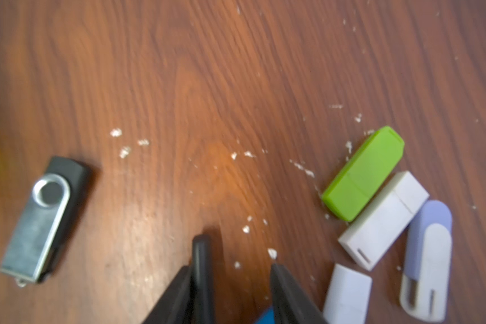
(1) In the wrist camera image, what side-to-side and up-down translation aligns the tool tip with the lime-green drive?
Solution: I'd say 7.7 centimeters right and 4.0 centimeters up.
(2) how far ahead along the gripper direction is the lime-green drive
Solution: It's 3.2 centimeters.
